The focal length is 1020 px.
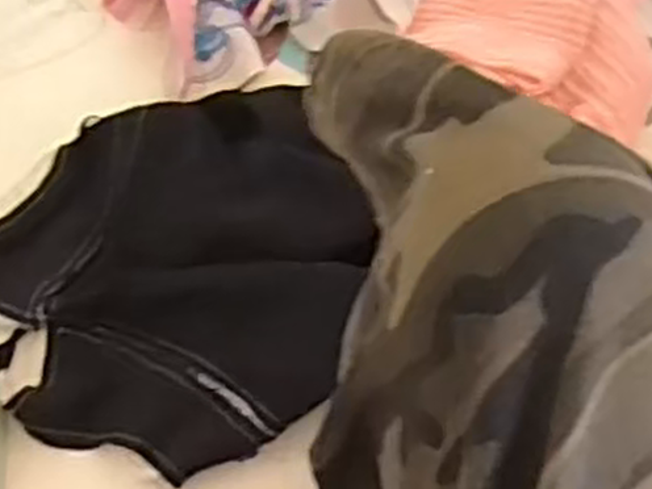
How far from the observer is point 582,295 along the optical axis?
280 millimetres

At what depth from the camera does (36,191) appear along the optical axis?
2.647 feet

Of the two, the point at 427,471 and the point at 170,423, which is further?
the point at 170,423

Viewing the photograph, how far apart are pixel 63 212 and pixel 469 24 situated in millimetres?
356

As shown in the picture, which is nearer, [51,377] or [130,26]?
[51,377]

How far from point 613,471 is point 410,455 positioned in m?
0.07

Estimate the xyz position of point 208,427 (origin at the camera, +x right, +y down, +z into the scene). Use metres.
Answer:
(-0.080, 0.125, 0.715)

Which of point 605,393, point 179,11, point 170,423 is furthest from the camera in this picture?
point 179,11

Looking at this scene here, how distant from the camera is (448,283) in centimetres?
29.6

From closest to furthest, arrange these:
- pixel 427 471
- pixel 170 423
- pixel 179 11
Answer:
pixel 427 471, pixel 170 423, pixel 179 11

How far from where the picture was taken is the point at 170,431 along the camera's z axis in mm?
715

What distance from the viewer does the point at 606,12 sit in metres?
0.82

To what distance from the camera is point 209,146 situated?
2.722 ft

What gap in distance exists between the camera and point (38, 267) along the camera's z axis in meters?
0.77

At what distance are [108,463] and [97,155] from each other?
0.765ft

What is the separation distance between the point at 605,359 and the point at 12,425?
1.724 feet

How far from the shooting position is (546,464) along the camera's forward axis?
280 millimetres

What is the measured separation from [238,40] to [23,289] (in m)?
0.27

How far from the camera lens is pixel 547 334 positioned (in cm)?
28.2

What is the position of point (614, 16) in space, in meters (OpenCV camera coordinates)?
(0.235, -0.186, 0.818)

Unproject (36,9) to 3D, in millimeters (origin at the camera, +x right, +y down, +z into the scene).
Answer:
(-251, -203, 878)

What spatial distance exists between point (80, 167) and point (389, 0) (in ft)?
0.93
